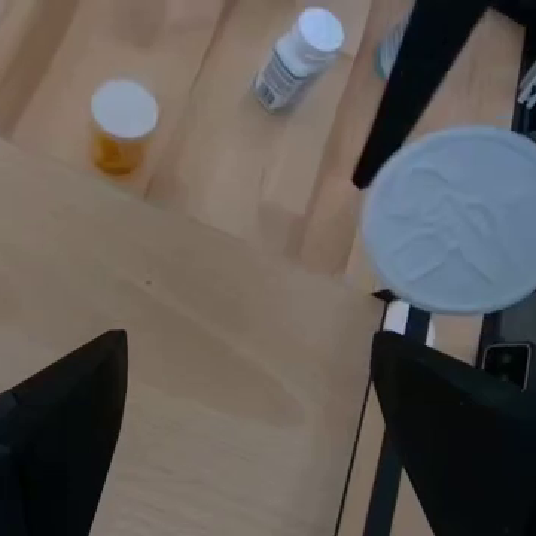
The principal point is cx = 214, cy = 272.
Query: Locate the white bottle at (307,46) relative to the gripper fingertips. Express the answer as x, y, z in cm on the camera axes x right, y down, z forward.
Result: (6.3, -19.3, 26.1)
